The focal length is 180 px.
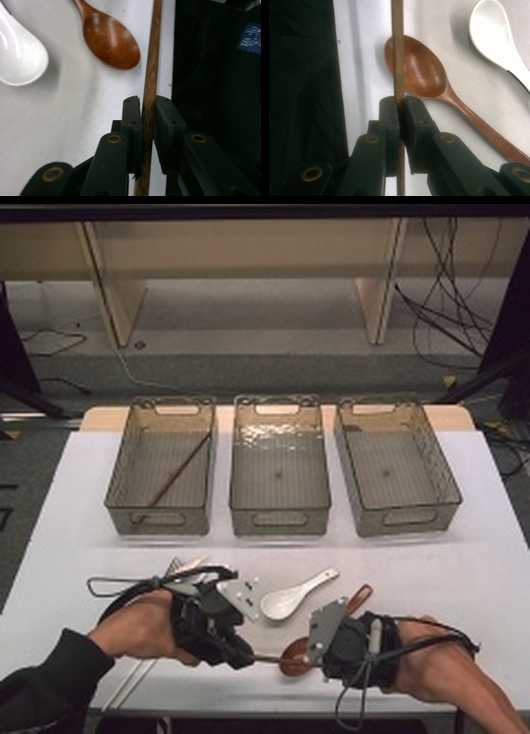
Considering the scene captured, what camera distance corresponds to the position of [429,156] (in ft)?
0.241

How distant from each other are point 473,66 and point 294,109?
0.186m

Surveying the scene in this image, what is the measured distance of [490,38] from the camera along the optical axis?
0.169m

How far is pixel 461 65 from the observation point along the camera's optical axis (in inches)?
6.97

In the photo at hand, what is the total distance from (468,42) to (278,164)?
9.04 inches

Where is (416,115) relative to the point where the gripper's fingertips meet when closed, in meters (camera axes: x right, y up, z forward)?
(0.009, -0.001, -0.032)

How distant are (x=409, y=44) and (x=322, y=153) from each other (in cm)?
14.1

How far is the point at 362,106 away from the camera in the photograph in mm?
156

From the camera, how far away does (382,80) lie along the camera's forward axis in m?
0.160

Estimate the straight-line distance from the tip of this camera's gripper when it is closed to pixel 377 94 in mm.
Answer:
51

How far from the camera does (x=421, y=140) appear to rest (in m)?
0.075

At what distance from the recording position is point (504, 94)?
0.186 metres

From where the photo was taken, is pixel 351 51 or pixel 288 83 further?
pixel 288 83

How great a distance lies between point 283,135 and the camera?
6.80 inches

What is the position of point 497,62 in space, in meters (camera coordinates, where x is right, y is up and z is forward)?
(0.090, 0.033, 0.172)

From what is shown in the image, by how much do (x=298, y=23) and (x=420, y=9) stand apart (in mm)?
134

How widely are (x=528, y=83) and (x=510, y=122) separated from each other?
0.040 m

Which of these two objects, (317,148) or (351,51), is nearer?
(351,51)

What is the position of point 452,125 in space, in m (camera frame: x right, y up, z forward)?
(0.049, -0.026, 0.174)

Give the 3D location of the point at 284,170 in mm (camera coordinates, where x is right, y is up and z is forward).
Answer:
(-121, -77, 174)

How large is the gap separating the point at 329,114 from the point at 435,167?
5.70 inches

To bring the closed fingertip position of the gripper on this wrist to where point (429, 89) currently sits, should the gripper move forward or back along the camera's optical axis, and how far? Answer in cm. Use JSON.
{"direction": "forward", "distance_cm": 4.2}

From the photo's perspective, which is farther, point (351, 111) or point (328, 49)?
point (328, 49)

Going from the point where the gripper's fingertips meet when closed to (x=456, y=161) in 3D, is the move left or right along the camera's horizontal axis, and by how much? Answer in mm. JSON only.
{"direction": "right", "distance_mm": 20}

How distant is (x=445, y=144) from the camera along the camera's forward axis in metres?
0.068
